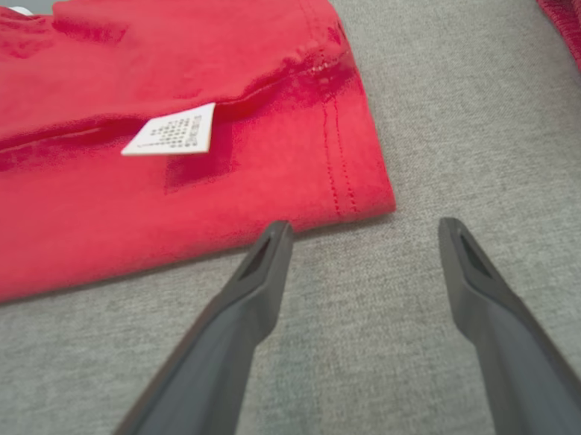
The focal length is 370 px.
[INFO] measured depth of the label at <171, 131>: 13.7 cm.
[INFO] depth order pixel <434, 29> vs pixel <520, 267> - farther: Pixel <434, 29>.
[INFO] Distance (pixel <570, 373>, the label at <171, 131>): 13.3 cm.
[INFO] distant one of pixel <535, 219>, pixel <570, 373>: Pixel <535, 219>.
